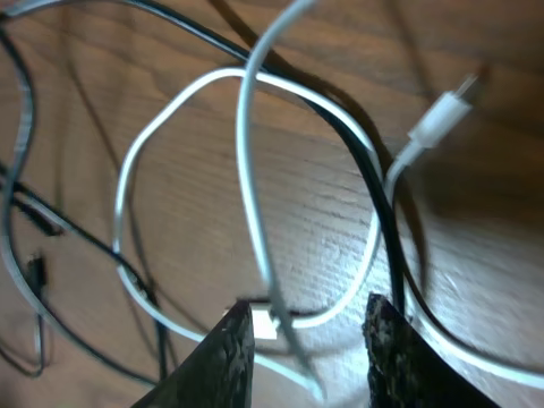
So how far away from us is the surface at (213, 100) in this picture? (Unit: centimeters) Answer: roughly 15.9 cm
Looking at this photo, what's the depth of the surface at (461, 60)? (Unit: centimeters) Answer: roughly 10.3 cm
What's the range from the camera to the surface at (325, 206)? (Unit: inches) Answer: roughly 5.4 in
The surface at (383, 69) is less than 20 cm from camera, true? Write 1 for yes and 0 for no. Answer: 1
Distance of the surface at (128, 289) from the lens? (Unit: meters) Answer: roughly 0.221 m
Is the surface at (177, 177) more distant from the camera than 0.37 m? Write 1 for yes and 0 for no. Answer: 0
